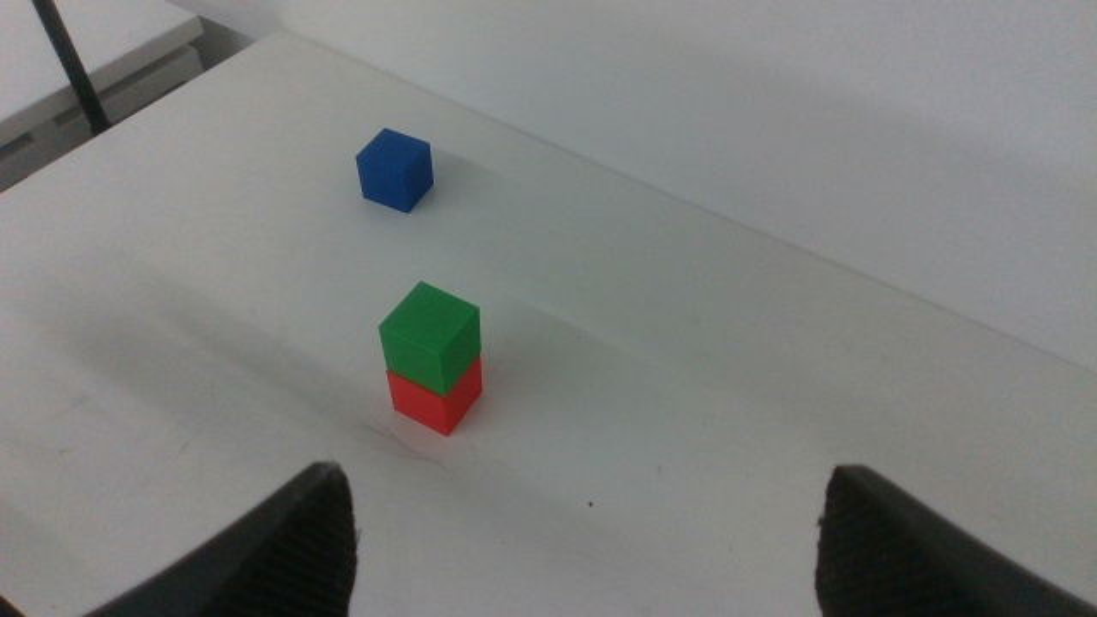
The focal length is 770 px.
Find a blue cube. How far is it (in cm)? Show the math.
Location: (395, 156)
Edge pixels: (357, 155), (431, 183)
Size in pixels = √((431 − 357)² + (183 − 155)²) = 79 px
Real size ≈ 7.3 cm
Distance = focal length × real size ÷ size in pixels = 770 × 7.3 ÷ 79 = 71.2 cm
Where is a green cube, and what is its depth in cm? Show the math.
Location: (429, 328)
Edge pixels: (387, 317), (474, 358)
Size in pixels = √((474 − 387)² + (358 − 317)²) = 96 px
Real size ≈ 7.1 cm
Distance = focal length × real size ÷ size in pixels = 770 × 7.1 ÷ 96 = 56.9 cm
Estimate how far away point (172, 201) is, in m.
0.733
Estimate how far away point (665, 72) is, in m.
0.690
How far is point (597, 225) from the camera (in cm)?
73.9
